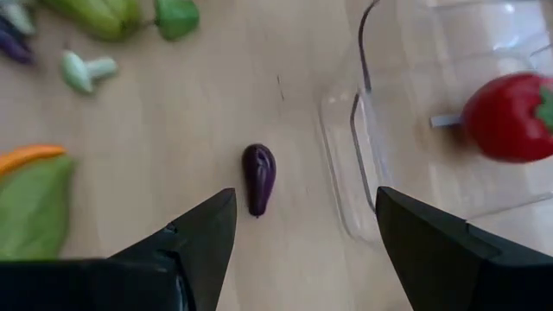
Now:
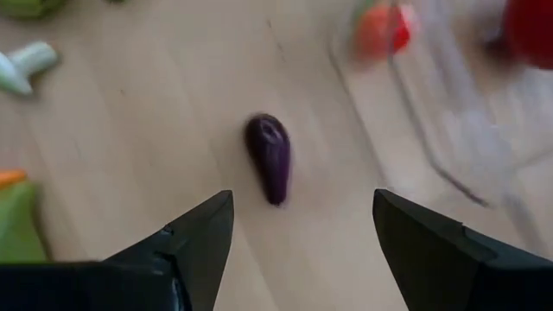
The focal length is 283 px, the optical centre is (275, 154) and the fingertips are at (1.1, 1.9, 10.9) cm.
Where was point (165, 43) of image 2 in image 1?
[198, 76]
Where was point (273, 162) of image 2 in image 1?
[261, 181]
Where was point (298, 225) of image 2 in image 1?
[270, 236]
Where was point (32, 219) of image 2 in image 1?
[63, 189]
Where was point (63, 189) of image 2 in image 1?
[92, 170]
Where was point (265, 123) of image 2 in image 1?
[260, 150]
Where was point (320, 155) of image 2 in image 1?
[296, 185]
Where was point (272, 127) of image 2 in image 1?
[264, 155]
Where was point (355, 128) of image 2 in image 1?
[327, 169]
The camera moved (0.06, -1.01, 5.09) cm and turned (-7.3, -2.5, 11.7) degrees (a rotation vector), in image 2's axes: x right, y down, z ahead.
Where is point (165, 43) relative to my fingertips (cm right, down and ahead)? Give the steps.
Match in image 1: (198, 76)
Lens distortion: small
With the camera's turn undone = (198, 76) rotated by (7.3, 2.5, -11.7) degrees = (190, 54)
Parallax in x = 190 - 165 = 25 px
Pixels from centre = 190 - 275 = -85 px
Depth = (focal length * move right - pixels from centre * move ahead) / parallax = (283 * 0.06 - (-85) * 5.09) / 25 = (16.98 - (-432.65)) / 25 = 449.63 / 25 = 18.0 cm
Right of the camera = (x - centre x) * depth / focal length = (165 - 275) * 18.0 / 283 = -7.0 cm
Down from the camera = (y - centre y) * depth / focal length = (43 - 154) * 18.0 / 283 = -7.1 cm
From the fingertips = (right, down, depth) - fingertips = (-7.0, -7.1, 18.0) - (1.1, 1.9, 10.9) = (-8.1, -9.0, 7.1) cm
Would closing now pinch that exact spot? no
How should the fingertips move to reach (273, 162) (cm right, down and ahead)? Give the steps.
Match in image 1: (261, 181)
Lens distortion: small, but there's too little parallax to triangulate reliably
Estimated depth: about 16.8 cm
Right of the camera = (x - centre x) * depth / focal length = (273 - 275) * 16.8 / 283 = -0.1 cm
Down from the camera = (y - centre y) * depth / focal length = (162 - 154) * 16.8 / 283 = 0.5 cm
From the fingertips = (right, down, depth) - fingertips = (-0.1, 0.5, 16.8) - (1.1, 1.9, 10.9) = (-1.2, -1.4, 5.9) cm
Would closing now pinch that exact spot? no
